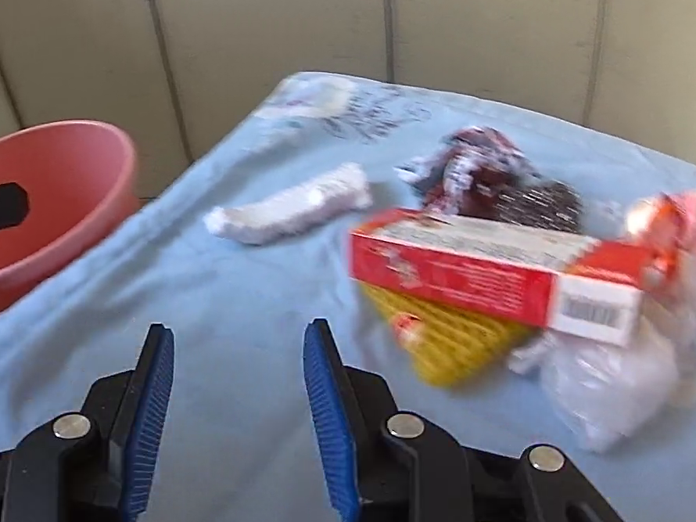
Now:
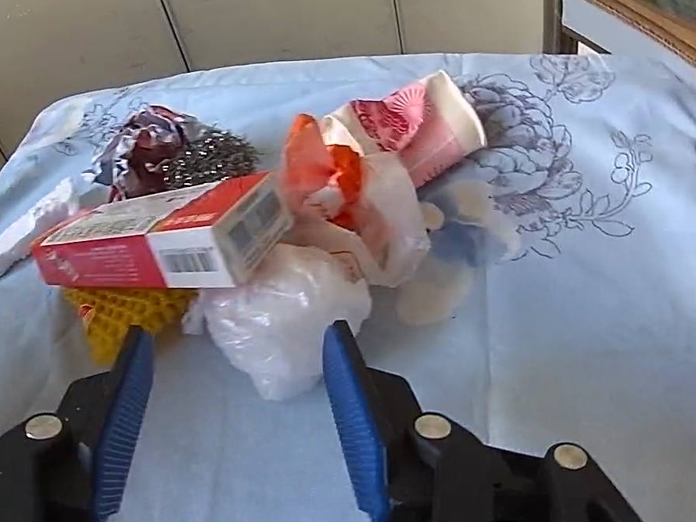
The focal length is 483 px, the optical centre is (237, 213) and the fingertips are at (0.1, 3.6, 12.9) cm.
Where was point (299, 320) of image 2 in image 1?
[651, 388]
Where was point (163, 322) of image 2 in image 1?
[493, 353]
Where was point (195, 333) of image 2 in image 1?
[520, 371]
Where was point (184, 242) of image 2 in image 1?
[600, 293]
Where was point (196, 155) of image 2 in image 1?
[532, 194]
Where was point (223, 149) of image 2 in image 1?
[562, 200]
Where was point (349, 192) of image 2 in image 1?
[667, 279]
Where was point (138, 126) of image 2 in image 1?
[471, 144]
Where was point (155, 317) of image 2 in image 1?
[492, 347]
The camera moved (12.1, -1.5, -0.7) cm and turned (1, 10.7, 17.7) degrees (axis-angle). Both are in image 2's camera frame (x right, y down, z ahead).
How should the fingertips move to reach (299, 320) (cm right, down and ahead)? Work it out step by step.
In image 1: (651, 388)
Lens distortion: too large to triangulate
Estimated depth ≈ 15.4 cm
Right of the camera = (x − centre x) × depth ÷ focal length = (299 − 237) × 15.4 ÷ 483 = 2.0 cm
Down from the camera = (y − centre y) × depth ÷ focal length = (320 − 213) × 15.4 ÷ 483 = 3.4 cm
Offset = (right, down, depth) − fingertips = (2.0, 3.4, 15.4) − (0.1, 3.6, 12.9) = (1.9, -0.2, 2.5) cm
Would the fingertips close on that exact spot? no
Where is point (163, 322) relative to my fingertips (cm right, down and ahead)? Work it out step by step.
In image 1: (493, 353)
Lens distortion: too large to triangulate
Estimated depth ≈ 20.7 cm
Right of the camera = (x − centre x) × depth ÷ focal length = (163 − 237) × 20.7 ÷ 483 = -3.2 cm
Down from the camera = (y − centre y) × depth ÷ focal length = (322 − 213) × 20.7 ÷ 483 = 4.7 cm
Offset = (right, down, depth) − fingertips = (-3.2, 4.7, 20.7) − (0.1, 3.6, 12.9) = (-3.3, 1.1, 7.8) cm
Would the fingertips close on that exact spot? no
